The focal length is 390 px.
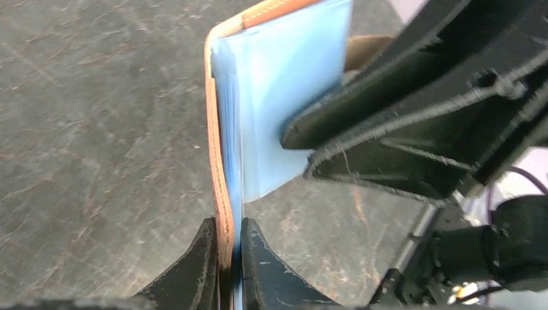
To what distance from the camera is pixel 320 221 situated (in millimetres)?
386

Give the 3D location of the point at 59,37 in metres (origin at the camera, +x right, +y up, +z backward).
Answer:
(-0.154, 0.085, -0.273)

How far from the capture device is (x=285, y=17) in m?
0.155

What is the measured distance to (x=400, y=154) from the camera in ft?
0.612

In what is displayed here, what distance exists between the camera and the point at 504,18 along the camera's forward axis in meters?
0.183

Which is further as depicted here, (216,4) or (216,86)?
(216,4)

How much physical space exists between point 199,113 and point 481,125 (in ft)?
0.707

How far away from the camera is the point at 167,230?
0.280 meters

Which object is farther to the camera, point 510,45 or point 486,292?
point 486,292

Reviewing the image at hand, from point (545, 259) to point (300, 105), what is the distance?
0.321m

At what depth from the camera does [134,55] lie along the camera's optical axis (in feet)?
1.016

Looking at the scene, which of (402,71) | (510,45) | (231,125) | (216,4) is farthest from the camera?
(216,4)

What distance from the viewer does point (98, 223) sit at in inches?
9.81

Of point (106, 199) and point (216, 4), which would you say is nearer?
point (106, 199)

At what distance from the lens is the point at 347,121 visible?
0.194 metres

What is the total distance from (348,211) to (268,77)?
0.280 meters

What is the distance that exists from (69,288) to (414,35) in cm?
23.6

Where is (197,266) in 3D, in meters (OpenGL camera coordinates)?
(-0.019, -0.027, -0.093)

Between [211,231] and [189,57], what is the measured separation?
253 mm

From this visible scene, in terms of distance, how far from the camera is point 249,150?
0.602 ft

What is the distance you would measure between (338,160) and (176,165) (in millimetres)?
166

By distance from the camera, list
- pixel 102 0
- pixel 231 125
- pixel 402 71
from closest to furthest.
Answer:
pixel 231 125
pixel 402 71
pixel 102 0

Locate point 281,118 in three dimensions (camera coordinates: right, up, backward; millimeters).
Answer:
(3, 17, -185)
